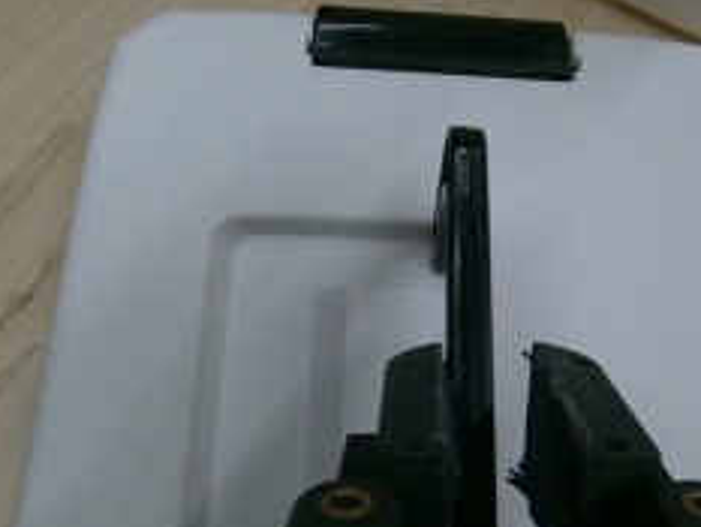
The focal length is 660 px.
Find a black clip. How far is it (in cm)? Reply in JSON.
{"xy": [440, 40], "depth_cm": 17.1}
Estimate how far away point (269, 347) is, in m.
0.15
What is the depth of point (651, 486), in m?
0.07
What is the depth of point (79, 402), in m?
0.14
